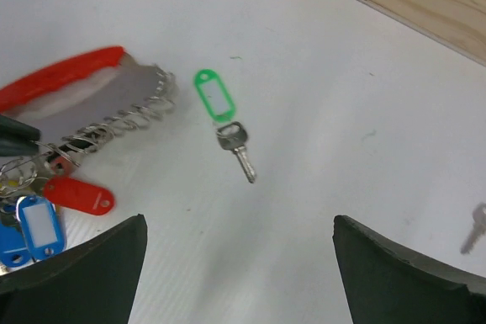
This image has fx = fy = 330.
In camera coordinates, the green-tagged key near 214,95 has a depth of 11 inches.
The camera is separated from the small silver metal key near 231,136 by 11 inches.
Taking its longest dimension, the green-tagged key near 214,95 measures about 2 inches.
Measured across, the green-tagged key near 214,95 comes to 1 inch.
